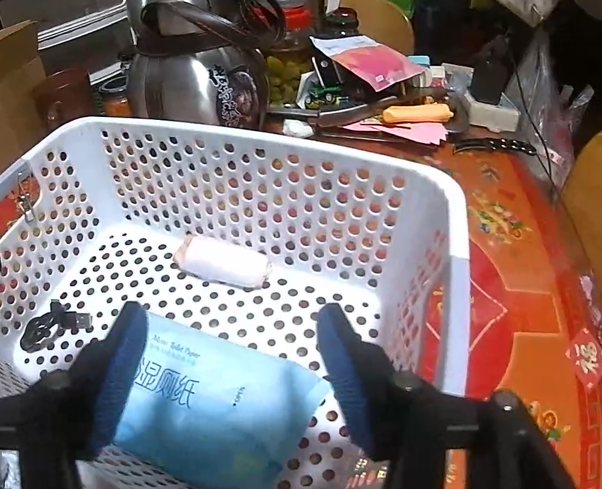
Tell me the distance from the viewpoint to the surface at (313,109).
A: 0.671 m
B: 1.004 m
C: 0.300 m
D: 0.449 m
D
the depth at the surface at (297,267)?
A: 0.202 m
B: 0.291 m
C: 0.141 m
B
Depth reading at the surface at (254,23)?
A: 0.440 m
B: 0.690 m
C: 0.179 m
D: 0.281 m
D
Tell me the depth offset from the surface at (286,452) to the surface at (34,198).
A: 0.011 m
B: 0.022 m
C: 0.005 m
D: 0.046 m
D
Let me know the depth of the surface at (157,488).
A: 0.118 m
B: 0.057 m
A
